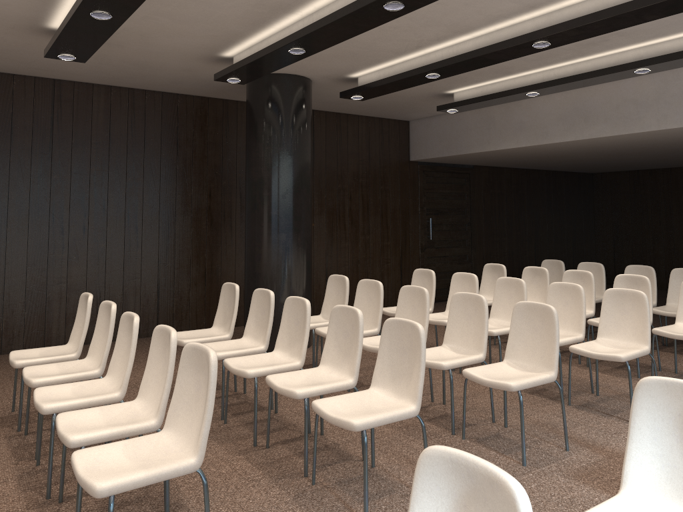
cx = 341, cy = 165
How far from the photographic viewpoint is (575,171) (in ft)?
41.6

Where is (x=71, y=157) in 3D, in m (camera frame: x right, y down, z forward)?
(-3.24, -0.10, 7.00)

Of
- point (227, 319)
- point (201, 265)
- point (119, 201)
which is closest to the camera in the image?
point (227, 319)

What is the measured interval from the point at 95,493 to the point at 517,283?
432cm

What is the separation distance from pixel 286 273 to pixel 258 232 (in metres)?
0.56

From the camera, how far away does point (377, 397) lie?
11.0 feet

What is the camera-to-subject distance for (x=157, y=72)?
21.9ft

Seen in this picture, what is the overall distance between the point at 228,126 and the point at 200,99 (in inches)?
21.2

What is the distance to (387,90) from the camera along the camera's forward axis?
6.61 metres

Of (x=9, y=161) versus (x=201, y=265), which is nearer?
(x=9, y=161)

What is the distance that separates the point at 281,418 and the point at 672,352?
4.57 meters

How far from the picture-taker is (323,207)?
29.5 feet

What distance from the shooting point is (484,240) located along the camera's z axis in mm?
10995

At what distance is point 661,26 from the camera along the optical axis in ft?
16.9

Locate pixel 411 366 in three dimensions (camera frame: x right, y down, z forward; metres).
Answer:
(0.40, 1.13, 3.30)

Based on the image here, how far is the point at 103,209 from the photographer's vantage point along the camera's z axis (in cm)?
716

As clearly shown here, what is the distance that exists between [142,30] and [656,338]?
5632 mm

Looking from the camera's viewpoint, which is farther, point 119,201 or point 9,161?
point 119,201

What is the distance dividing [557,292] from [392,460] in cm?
248

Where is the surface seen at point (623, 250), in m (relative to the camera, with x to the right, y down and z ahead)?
(6.03, 1.81, 12.50)

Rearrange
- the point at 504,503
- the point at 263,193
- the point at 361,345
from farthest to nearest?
1. the point at 263,193
2. the point at 361,345
3. the point at 504,503

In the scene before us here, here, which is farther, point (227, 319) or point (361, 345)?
point (227, 319)

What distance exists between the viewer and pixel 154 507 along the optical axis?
303cm
